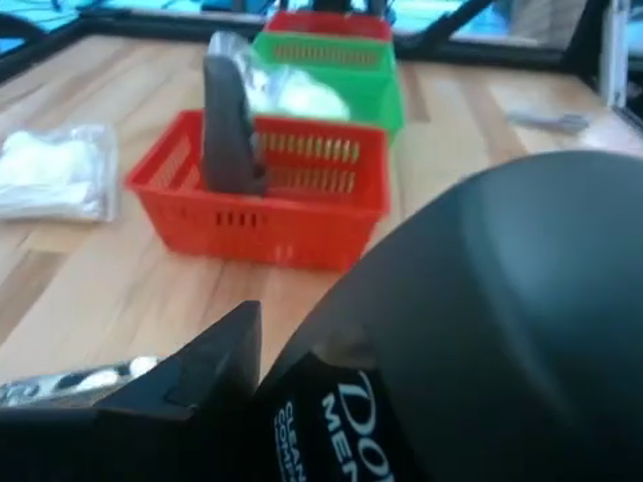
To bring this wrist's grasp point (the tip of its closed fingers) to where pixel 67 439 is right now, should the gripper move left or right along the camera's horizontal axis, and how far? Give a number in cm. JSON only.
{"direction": "left", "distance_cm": 2.7}

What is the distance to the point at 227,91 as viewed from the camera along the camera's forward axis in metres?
0.244

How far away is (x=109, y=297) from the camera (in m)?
0.251

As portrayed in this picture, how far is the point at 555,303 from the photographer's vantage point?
0.045 meters

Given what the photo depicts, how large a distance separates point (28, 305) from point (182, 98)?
1.022ft

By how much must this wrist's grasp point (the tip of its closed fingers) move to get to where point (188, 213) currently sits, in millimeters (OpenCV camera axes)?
(-85, -36, 141)

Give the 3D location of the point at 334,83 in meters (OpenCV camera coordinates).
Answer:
(0.012, -0.150, 0.416)

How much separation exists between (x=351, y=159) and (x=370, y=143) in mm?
20

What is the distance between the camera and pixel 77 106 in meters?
0.449

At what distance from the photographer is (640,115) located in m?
0.652

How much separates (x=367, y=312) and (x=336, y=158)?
28.3 cm

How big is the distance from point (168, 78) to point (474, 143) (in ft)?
1.204

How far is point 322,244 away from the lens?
26.0cm

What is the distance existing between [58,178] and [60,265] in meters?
0.069

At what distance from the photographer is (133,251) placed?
28.4 centimetres

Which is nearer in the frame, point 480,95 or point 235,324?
point 235,324

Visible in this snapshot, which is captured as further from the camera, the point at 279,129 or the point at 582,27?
the point at 582,27

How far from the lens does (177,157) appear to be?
304mm

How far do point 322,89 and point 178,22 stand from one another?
0.425 meters

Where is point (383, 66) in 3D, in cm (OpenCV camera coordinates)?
(7.0, -19.6, 48.9)

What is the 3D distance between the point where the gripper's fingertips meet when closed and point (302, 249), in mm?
158

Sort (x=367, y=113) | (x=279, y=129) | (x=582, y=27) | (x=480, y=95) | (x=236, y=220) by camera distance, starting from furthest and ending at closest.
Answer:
(x=582, y=27)
(x=480, y=95)
(x=367, y=113)
(x=279, y=129)
(x=236, y=220)

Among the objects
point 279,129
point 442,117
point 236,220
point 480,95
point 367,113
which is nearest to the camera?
point 236,220

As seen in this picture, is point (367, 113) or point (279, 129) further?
point (367, 113)

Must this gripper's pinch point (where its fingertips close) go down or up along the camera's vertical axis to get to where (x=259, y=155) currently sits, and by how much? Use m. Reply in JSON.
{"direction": "up", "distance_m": 0.075}

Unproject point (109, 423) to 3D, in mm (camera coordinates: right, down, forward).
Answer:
(-18, 15, 35)

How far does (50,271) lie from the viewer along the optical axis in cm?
26.5
